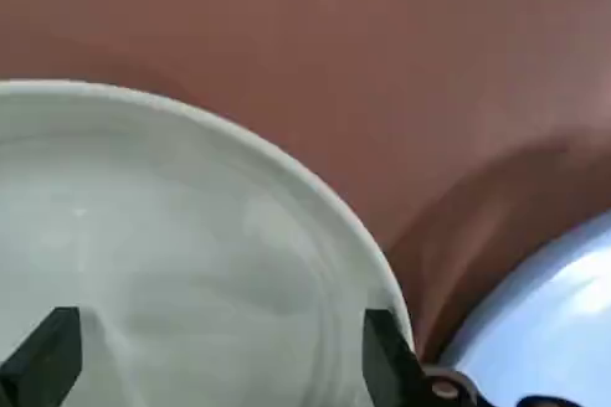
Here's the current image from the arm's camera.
### Does the round light blue plastic plate at <571, 314> lie left or right of the jaws?
Right

### By how much should the gripper move forward to bring its tips level with the round light blue plastic plate at <571, 314>? Roughly is fine.
0.01m

